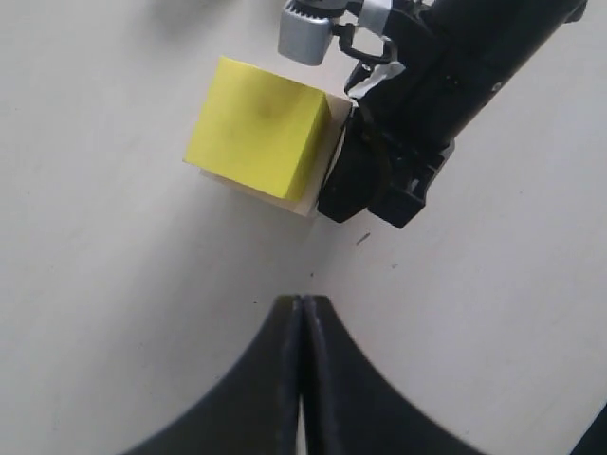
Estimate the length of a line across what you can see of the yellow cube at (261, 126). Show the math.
True size ≈ 5.8 cm
Opposite edges: (241, 183), (279, 77)
Apparent size = √((279 − 241)² + (183 − 77)²) = 113 px
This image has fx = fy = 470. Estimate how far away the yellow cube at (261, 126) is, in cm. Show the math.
Distance from the camera = focal length × true size ÷ apparent size = 470 × 5.8 ÷ 113 = 24.1 cm
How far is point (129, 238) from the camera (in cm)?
39.8
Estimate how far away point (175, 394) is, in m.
0.390
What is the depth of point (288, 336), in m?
0.094
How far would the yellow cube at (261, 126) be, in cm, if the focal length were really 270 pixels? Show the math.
Distance from the camera = focal length × true size ÷ apparent size = 270 × 5.8 ÷ 113 = 13.9 cm
